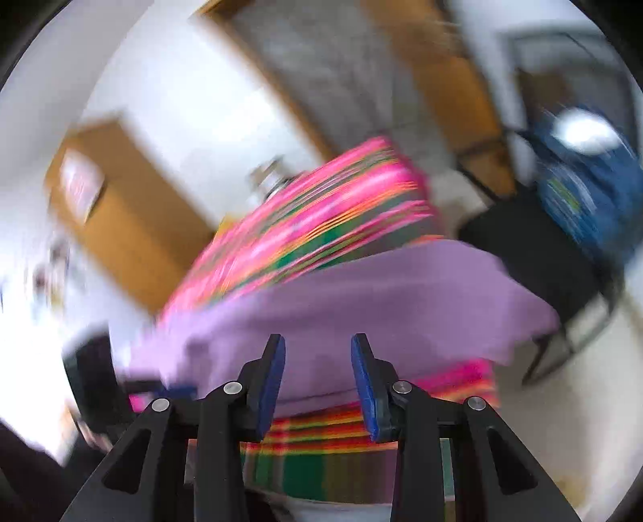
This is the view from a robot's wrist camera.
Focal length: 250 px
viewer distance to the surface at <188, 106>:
47.5 in.
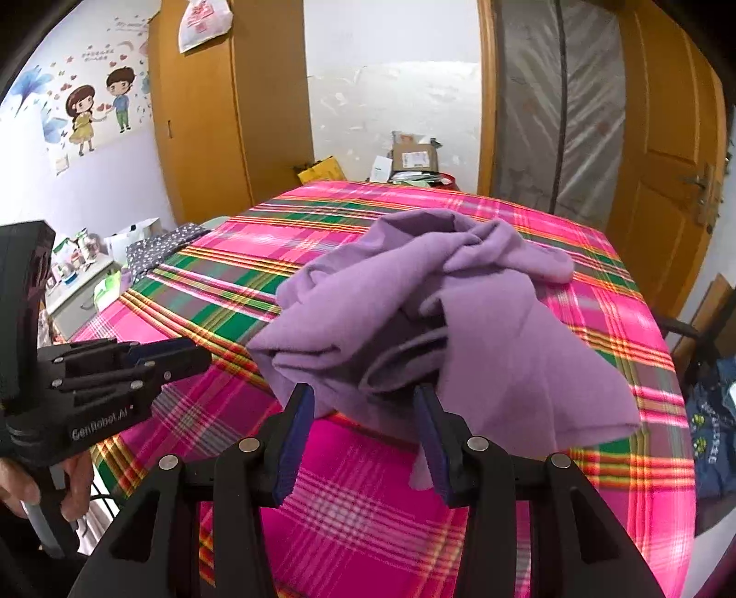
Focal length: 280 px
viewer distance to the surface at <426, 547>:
4.4 in.
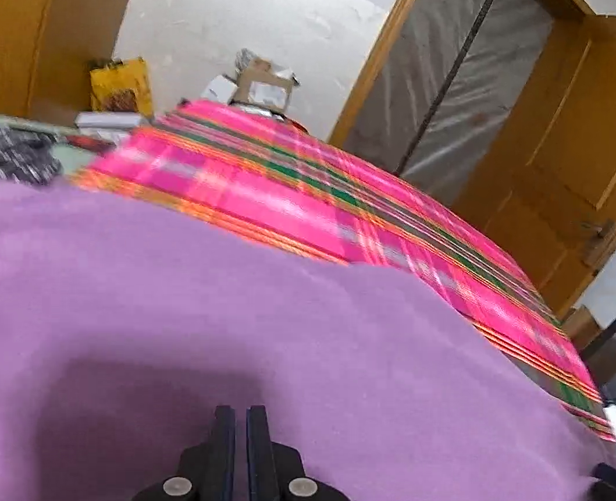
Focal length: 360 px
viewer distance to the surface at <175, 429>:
4.1 in.
